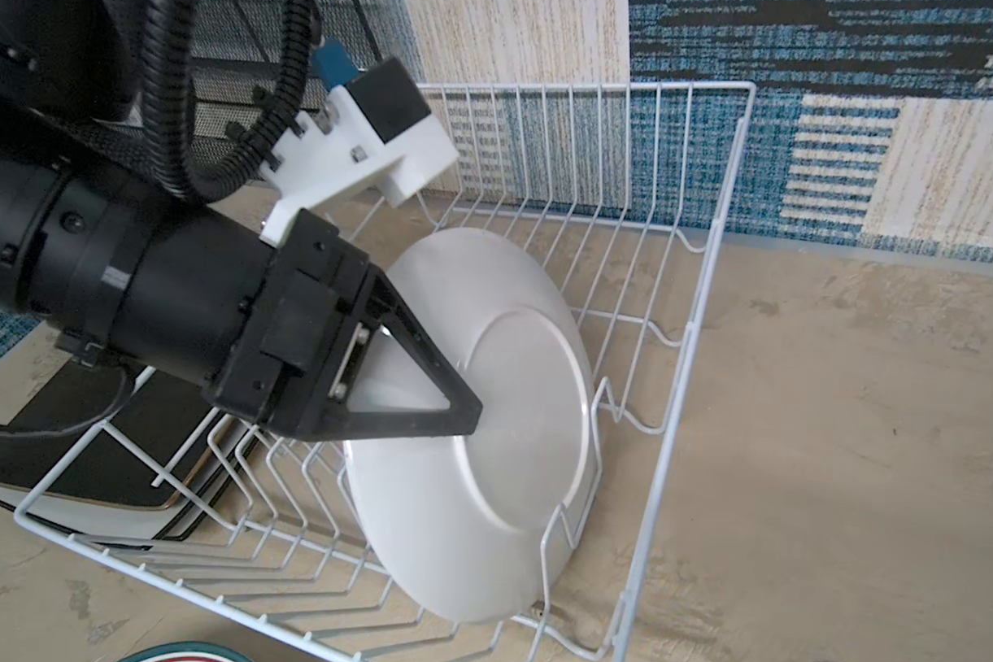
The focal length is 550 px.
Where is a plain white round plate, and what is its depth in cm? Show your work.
Pixel: (511, 459)
Opposite edges: (432, 612), (528, 253)
Size in the image = √((528 − 432)² + (612 − 253)²) = 372 px
Physical size ≈ 18.4 cm
Distance from the camera = focal length × physical size / size in the image = 550 × 18.4 / 372 = 27.2 cm
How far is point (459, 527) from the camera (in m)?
0.251
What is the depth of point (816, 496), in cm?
34.8
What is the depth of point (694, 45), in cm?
43.7
